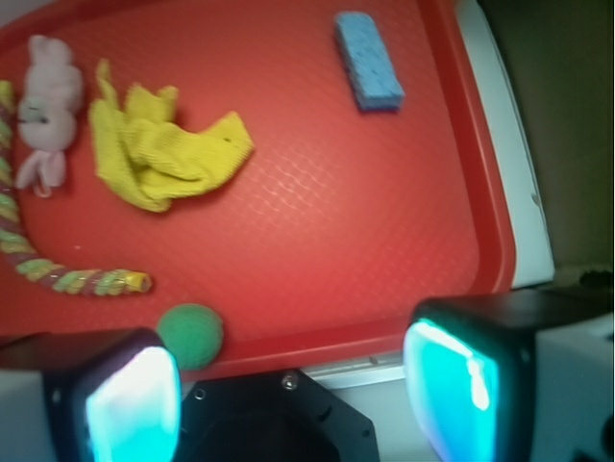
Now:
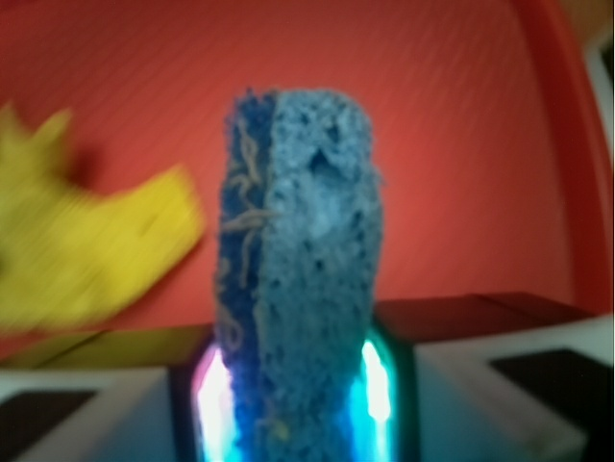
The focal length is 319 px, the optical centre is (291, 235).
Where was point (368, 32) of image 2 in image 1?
[326, 27]
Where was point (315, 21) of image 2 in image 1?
[295, 24]
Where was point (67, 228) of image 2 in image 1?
[185, 143]
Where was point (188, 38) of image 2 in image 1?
[226, 40]
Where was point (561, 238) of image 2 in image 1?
[445, 126]
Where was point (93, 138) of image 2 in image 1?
[181, 101]
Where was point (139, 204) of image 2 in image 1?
[219, 129]
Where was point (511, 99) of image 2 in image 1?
[410, 54]
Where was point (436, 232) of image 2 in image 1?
[375, 130]
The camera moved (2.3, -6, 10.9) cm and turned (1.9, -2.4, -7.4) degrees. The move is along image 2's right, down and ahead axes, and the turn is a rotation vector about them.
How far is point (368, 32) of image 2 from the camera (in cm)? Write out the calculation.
Match in image 1: (326, 27)
Lens distortion: too large to triangulate
Depth by eye ≈ 13.3 cm
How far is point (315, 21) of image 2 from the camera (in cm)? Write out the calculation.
Match in image 1: (295, 24)
Lens distortion: too large to triangulate
Depth by eye ≈ 13.4 cm
